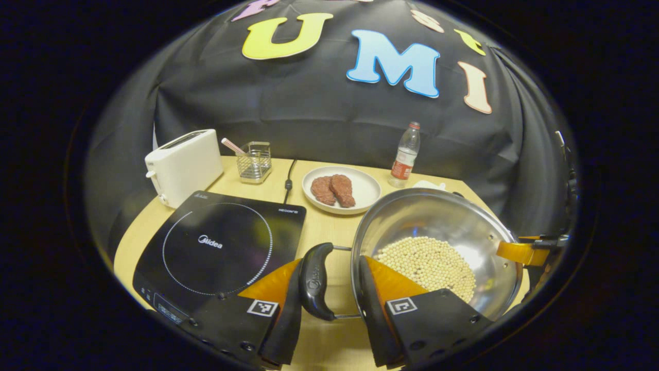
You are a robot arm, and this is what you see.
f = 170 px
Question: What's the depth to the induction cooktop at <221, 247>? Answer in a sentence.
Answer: Its depth is about 20.1 cm.

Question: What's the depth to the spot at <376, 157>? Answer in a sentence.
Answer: Its depth is about 62.7 cm.

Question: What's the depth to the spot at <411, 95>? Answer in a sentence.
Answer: Its depth is about 47.7 cm.

